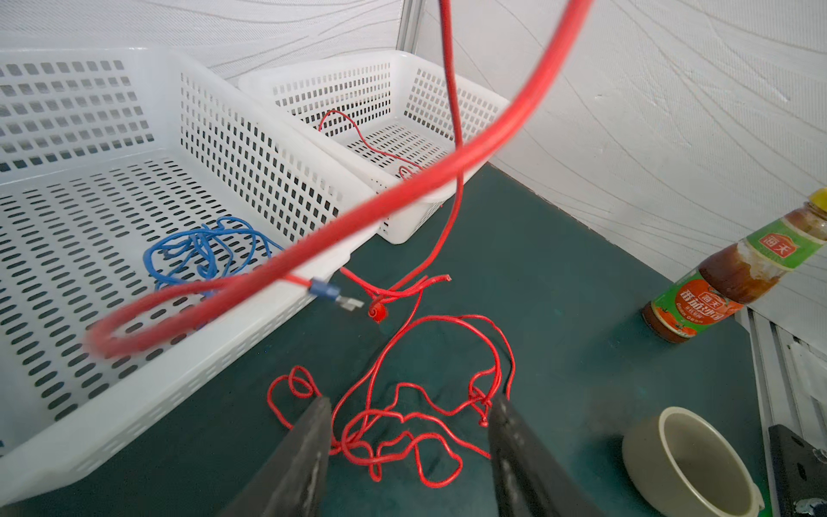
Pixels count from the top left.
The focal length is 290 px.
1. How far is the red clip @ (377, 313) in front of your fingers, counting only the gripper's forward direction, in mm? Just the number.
165
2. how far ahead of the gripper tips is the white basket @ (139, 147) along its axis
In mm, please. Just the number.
289
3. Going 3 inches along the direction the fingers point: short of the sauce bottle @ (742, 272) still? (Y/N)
Y.
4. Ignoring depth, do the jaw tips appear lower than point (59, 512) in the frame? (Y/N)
N.
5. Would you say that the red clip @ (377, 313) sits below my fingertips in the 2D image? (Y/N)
N.
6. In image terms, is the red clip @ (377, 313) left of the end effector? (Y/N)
Y.
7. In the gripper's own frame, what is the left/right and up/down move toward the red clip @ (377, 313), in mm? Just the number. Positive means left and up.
+27, -92
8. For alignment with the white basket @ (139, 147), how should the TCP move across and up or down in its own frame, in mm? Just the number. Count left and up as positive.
+306, +34
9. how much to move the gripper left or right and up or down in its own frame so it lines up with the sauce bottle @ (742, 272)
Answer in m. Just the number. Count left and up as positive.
-0.336, -0.062
